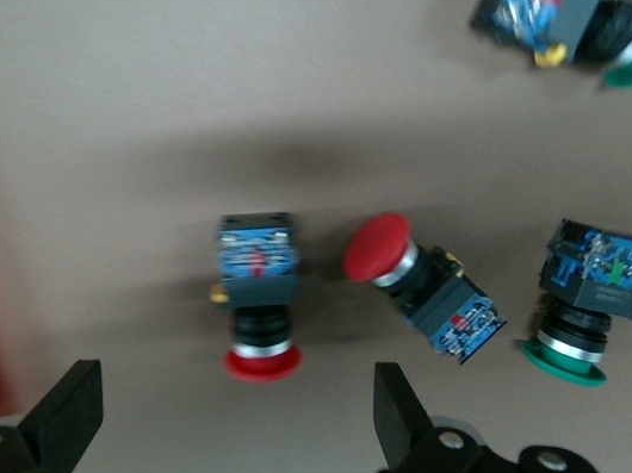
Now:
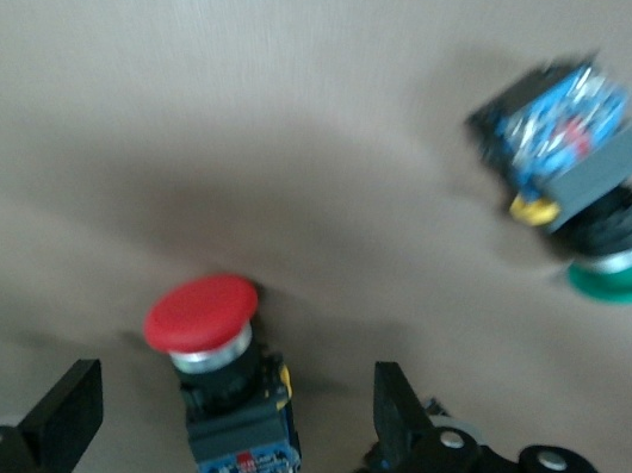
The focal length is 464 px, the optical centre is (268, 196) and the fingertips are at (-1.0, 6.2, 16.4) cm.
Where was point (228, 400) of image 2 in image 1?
[425, 287]
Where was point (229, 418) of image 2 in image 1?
[433, 299]
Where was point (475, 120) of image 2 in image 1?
[476, 24]
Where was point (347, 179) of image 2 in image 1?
[414, 111]
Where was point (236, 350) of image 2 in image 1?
[412, 257]
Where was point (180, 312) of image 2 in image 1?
[365, 252]
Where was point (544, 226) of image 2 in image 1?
[565, 61]
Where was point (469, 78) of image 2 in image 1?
out of view
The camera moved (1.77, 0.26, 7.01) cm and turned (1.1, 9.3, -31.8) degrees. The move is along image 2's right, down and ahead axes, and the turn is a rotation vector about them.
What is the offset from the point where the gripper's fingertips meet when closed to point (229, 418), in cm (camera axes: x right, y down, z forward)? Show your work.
Match in image 1: (433, 299)
Lens distortion: small
Corrected for the turn = (433, 299) rotated by (-1.1, -9.3, 31.8) degrees = (278, 354)
Disparity in y = 354 - 418 = -64 px
Pixels from centre = 354 - 196 = 158 px
Depth = (focal length × move down - pixels from centre × move ahead) / disparity = (464 × 0.26 - 158 × 7.01) / (-64) = (120.64 - 1107.58) / (-64) = -986.94 / (-64) = 15.4 cm
Right of the camera = (x - centre x) × depth / focal length = (229 - 268) × 15.4 / 464 = -1.3 cm
Down from the camera = (y - centre y) × depth / focal length = (418 - 196) × 15.4 / 464 = 7.4 cm
Offset = (right, down, depth) - fingertips = (-1.3, 7.4, 15.4) - (-1.0, 6.2, 16.4) = (-0.3, 1.2, -1.0) cm
Between the fingers? maybe
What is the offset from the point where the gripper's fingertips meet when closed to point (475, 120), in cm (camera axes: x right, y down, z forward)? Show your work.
Match in image 1: (476, 24)
Lens distortion: small, but there's too little parallax to triangulate reliably
Depth by eye ≈ 15.4 cm
Right of the camera = (x - centre x) × depth / focal length = (475 - 268) × 15.4 / 464 = 6.9 cm
Down from the camera = (y - centre y) × depth / focal length = (120 - 196) × 15.4 / 464 = -2.5 cm
Offset = (right, down, depth) - fingertips = (6.9, -2.5, 15.4) - (-1.0, 6.2, 16.4) = (7.9, -8.7, -1.0) cm
Between the fingers? no
